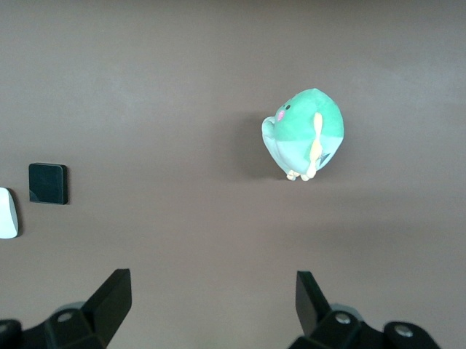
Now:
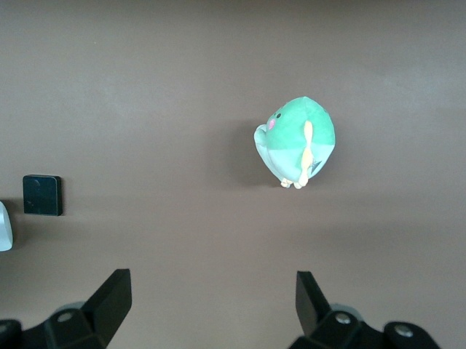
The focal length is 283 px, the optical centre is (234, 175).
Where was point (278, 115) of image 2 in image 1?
[287, 107]
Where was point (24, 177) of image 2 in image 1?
[30, 165]
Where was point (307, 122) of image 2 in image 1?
[317, 114]
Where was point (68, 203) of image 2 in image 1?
[74, 192]
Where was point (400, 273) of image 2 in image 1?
[402, 268]
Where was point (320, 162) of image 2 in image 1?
[328, 154]
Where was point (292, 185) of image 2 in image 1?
[298, 177]
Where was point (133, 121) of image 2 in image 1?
[140, 111]
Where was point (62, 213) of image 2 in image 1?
[67, 202]
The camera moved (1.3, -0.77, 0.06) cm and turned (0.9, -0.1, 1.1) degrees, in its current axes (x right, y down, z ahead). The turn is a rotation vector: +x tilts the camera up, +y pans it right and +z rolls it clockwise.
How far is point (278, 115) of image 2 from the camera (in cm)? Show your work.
In image 1: (287, 107)
Lens distortion: small
With the camera's turn undone = (287, 107) rotated by (-0.9, 0.1, -1.1) degrees = (286, 111)
Disparity in x = 286 - 278 = 8 px, too small to triangulate
Estimated depth ≈ 42.2 cm
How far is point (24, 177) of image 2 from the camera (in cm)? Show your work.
In image 1: (30, 165)
Lens distortion: small
With the camera's turn undone = (30, 165) rotated by (-0.9, 0.1, -1.1) degrees = (31, 173)
Disparity in x = 31 - 24 = 7 px, too small to triangulate
Estimated depth ≈ 58.4 cm
